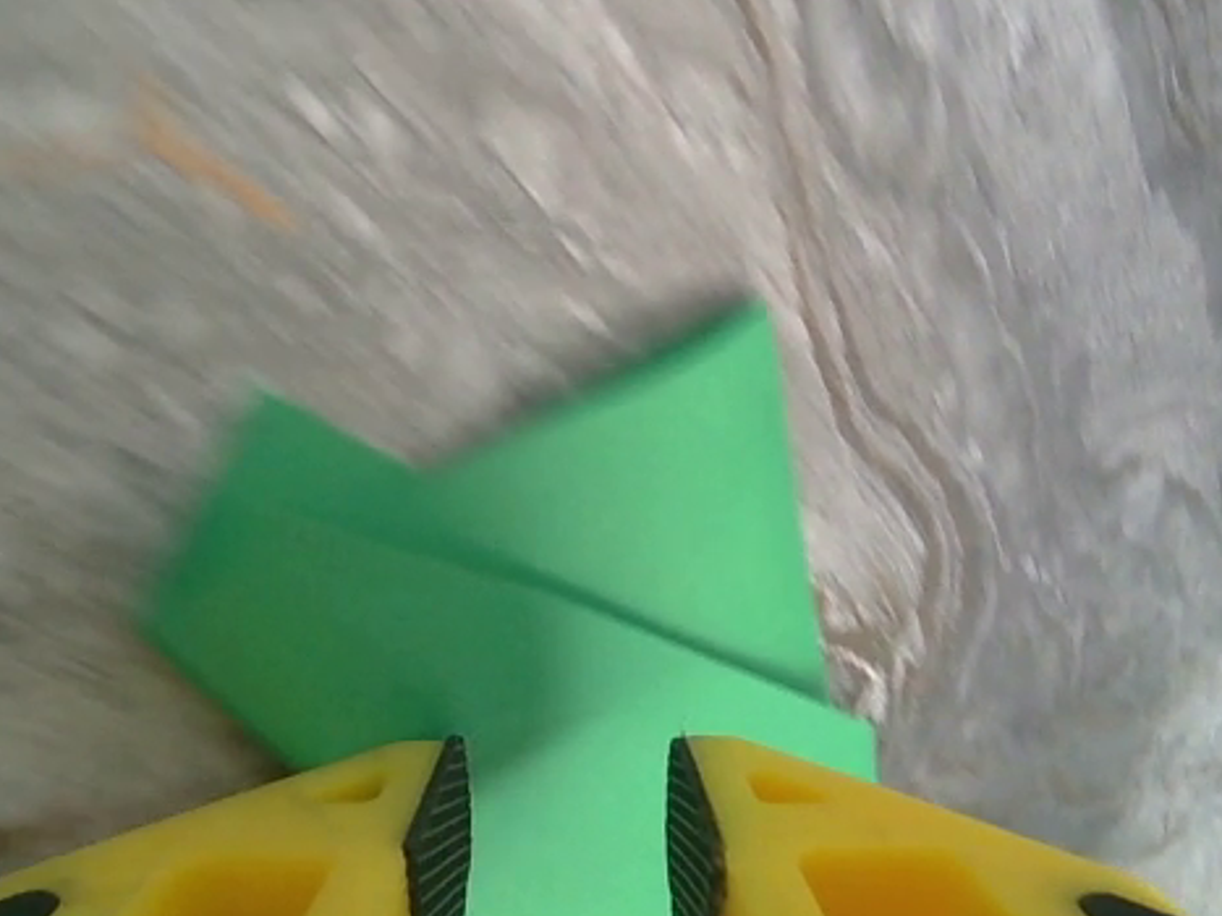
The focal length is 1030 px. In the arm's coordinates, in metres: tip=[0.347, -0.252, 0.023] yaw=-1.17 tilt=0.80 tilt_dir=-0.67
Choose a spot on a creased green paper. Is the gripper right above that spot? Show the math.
Creased green paper: pixel (563, 563)
Where the gripper would land: (504, 763)
Gap right in the picture ~ 0.007 m
Gap up in the picture ~ 0.019 m
Picture right, in the arm's axes = (cos(yaw), sin(yaw)) = (cos(-1.17), sin(-1.17)) = (0.390, -0.921)
Picture up, in the arm's axes = (-sin(yaw), cos(yaw)) = (0.921, 0.390)
Move = gap right * picture right + gap up * picture up = 0.007 * (0.390, -0.921) + 0.019 * (0.921, 0.390) = (0.020, 0.001) m
Target = tip + move = (0.347, -0.252) + (0.020, 0.001) = (0.367, -0.251) m
Distance to move = sqrt(0.020**2 + 0.001**2) = 0.02002 m
Lined up (within 0.02 m)? 0.02002 >= 0.02, so no
